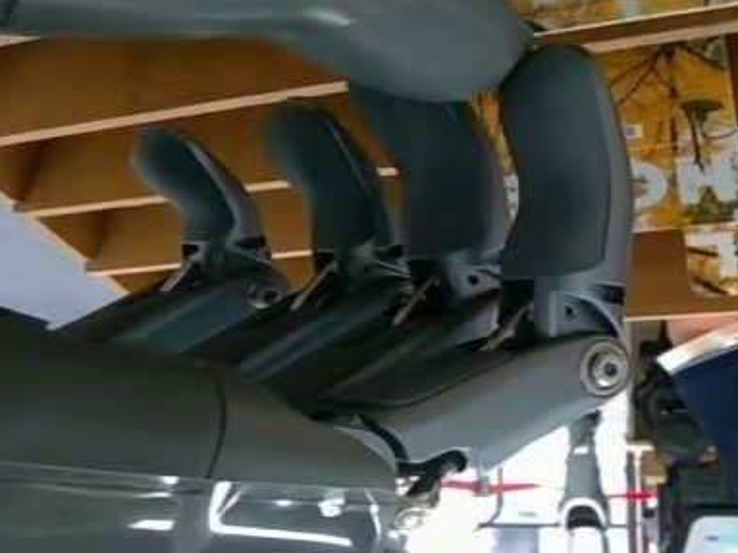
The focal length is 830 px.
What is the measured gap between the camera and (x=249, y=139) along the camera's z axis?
0.209 metres

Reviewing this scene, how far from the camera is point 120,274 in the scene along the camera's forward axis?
232 mm

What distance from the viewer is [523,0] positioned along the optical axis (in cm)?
12.3

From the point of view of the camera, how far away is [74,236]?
9.22 inches

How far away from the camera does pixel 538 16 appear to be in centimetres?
12.1
